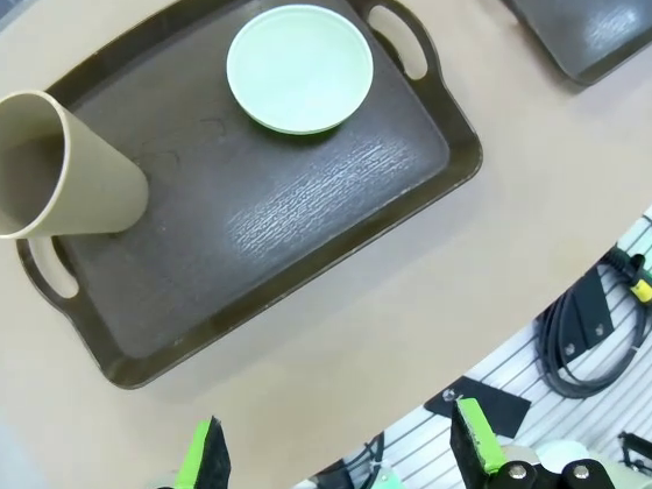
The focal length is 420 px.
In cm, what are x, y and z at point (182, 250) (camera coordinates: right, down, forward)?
(-12.3, 0.5, 34.7)

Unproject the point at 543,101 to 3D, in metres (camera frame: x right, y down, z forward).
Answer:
(0.226, -0.151, 0.385)

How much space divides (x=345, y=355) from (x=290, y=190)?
0.151 m

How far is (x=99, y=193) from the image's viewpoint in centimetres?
23.8

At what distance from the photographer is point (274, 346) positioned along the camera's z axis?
356 mm

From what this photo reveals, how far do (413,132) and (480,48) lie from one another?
0.415ft

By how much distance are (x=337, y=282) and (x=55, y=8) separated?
0.424 metres

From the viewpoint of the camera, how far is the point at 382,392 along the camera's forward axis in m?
0.363

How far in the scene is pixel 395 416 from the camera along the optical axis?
364 mm

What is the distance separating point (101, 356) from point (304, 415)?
0.619ft

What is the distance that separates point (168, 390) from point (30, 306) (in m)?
0.161

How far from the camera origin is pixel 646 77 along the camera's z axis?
1.322ft

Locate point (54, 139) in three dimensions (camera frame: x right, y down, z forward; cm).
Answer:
(-19.6, -7.8, 25.4)

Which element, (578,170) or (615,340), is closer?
(578,170)

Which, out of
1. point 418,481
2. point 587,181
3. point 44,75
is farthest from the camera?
point 418,481

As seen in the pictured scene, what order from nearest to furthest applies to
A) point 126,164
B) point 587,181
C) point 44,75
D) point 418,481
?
point 126,164, point 44,75, point 587,181, point 418,481

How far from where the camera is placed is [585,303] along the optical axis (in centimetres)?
52.1

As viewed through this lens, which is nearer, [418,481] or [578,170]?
[578,170]

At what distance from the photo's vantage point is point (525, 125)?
0.382 meters

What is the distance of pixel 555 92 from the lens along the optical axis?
387 mm

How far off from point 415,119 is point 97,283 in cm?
32.3

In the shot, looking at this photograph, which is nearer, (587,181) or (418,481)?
(587,181)

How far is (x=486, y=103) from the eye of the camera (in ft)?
1.241
